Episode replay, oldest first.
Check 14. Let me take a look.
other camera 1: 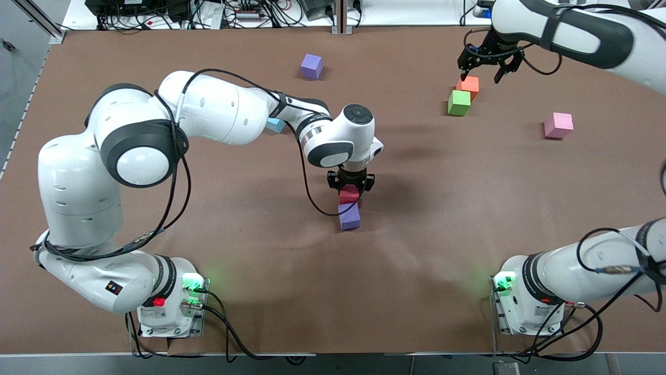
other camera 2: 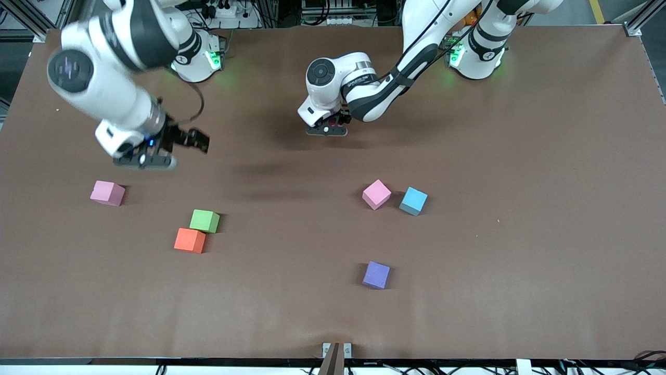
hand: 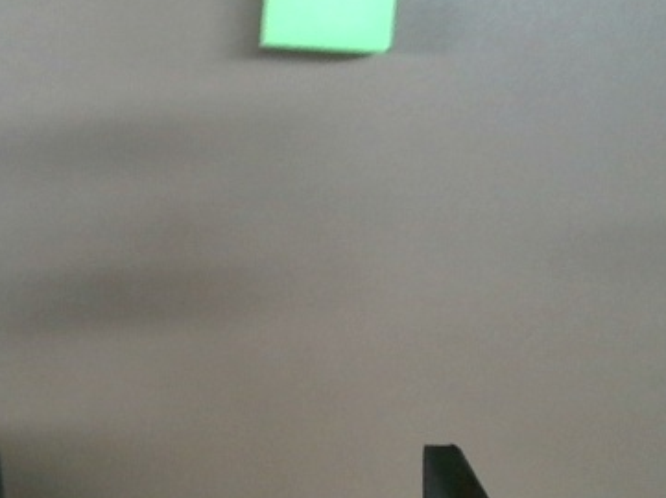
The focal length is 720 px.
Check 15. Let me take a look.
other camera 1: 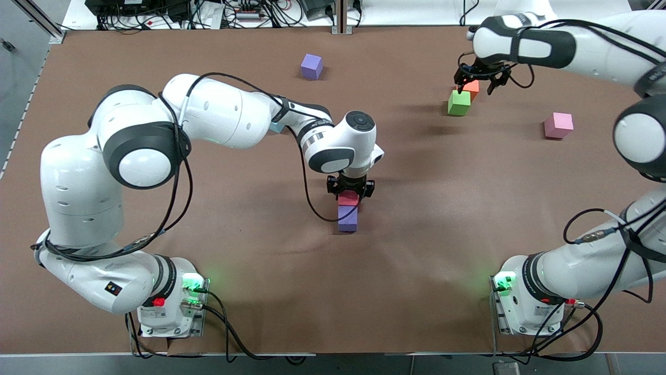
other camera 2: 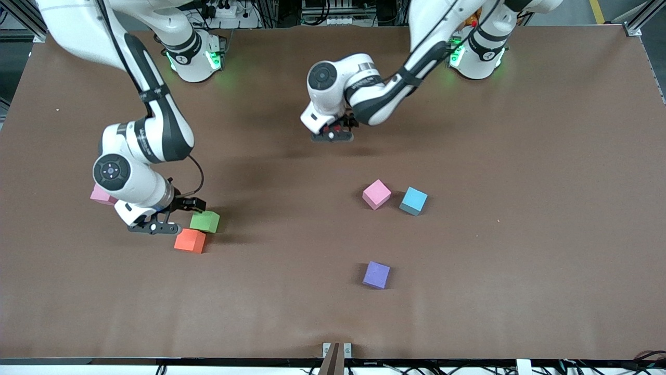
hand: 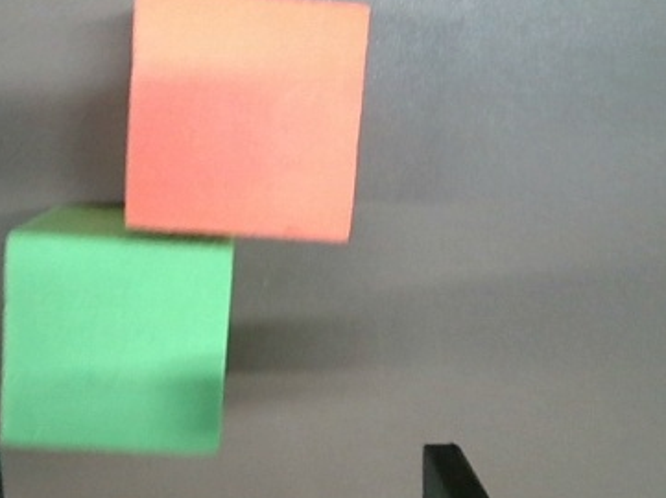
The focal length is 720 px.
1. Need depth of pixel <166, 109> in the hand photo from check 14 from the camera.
Pixel <166, 109> in the hand photo from check 14 sits about 41 cm away.
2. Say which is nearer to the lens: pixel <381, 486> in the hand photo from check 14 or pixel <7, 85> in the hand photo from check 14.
Closer: pixel <7, 85> in the hand photo from check 14
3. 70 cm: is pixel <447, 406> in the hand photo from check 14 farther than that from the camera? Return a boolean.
False
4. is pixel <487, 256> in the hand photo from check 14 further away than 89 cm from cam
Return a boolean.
False
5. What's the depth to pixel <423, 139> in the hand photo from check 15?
About 25 cm from the camera.
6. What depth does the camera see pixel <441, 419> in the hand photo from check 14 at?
Around 47 cm.
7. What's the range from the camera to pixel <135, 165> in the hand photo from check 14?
Approximately 41 cm.
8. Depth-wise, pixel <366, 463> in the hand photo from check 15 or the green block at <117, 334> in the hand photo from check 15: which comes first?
The green block at <117, 334> in the hand photo from check 15 is closer.
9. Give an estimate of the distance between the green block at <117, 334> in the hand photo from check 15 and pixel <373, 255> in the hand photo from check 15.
Close to 10 cm.
